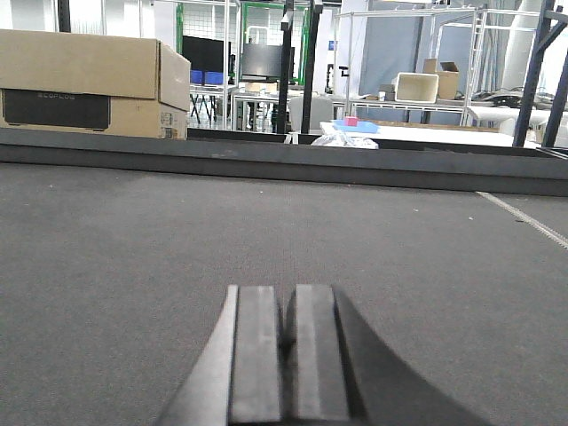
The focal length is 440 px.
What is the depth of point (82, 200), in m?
0.768
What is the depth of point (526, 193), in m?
0.990
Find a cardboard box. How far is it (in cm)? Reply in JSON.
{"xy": [58, 70], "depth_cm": 96.0}
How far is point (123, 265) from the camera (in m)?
0.534
